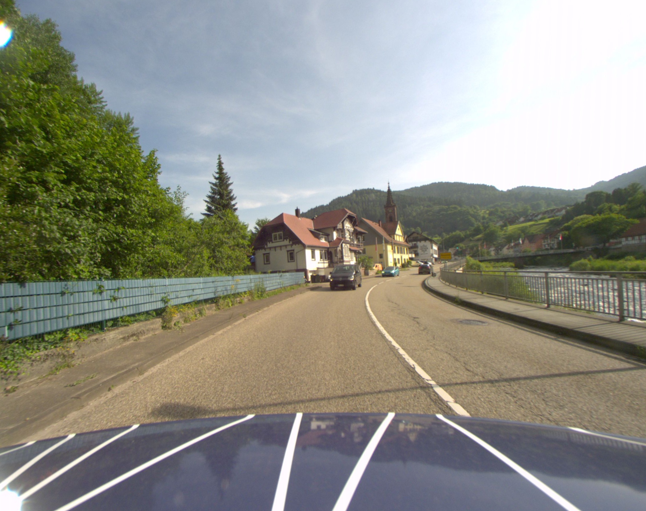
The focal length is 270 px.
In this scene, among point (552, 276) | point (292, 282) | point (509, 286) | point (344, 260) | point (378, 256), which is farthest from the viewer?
point (378, 256)

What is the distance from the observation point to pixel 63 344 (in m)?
4.10

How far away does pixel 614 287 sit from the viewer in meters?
7.35

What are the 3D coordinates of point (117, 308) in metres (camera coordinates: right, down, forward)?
(-4.34, 1.11, 5.31)

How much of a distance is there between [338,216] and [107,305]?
1528 inches

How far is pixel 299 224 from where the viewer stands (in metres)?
38.6

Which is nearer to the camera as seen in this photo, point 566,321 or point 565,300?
point 566,321

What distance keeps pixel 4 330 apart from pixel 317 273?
3387 cm

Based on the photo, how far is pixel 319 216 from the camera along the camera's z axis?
45.6 m

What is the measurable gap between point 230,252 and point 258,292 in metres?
10.9

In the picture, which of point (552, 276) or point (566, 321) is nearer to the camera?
point (566, 321)

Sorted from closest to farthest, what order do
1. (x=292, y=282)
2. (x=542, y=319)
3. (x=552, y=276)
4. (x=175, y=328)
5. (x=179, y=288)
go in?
(x=175, y=328)
(x=179, y=288)
(x=542, y=319)
(x=552, y=276)
(x=292, y=282)

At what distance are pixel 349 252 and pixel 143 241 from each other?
121 feet

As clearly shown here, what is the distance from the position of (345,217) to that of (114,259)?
36.3 m

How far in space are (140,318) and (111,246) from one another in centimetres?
175

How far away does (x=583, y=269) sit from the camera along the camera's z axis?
2969 inches

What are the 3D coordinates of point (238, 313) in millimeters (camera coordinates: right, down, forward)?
(-3316, 2247, 10216)

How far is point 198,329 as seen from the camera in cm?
727

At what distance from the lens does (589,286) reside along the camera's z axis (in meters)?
8.06

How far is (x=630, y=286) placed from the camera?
6.94 metres

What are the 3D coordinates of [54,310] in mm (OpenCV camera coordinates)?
(-4371, 889, 4015)

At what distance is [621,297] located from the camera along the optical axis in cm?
715

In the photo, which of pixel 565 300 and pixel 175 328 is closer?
pixel 175 328
